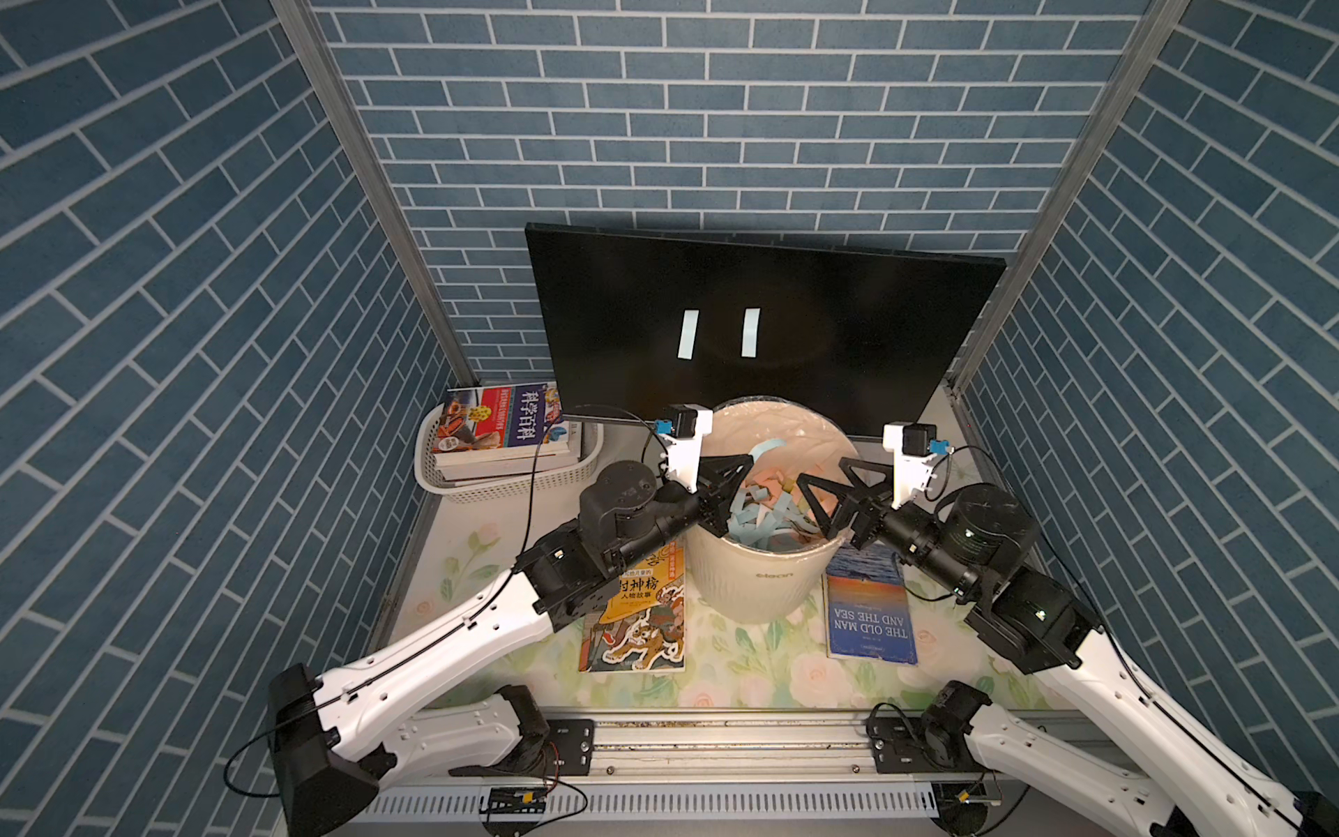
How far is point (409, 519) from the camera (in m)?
1.02
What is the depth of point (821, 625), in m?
0.87
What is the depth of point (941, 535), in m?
0.52
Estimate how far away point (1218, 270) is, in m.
0.65
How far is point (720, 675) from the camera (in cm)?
82.0
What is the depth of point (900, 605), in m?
0.88
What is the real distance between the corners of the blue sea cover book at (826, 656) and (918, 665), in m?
0.15
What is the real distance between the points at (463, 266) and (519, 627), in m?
0.82
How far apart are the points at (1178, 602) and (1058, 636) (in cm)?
41.9
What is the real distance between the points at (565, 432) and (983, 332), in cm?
92.4
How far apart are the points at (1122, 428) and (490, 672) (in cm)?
106.3
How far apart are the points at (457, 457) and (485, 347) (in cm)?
34.1
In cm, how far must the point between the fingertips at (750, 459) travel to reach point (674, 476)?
10.3
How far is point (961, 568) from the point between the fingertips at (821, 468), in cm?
18.8
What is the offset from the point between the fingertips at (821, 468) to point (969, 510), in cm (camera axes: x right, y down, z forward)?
9.4, 2.5, -16.8
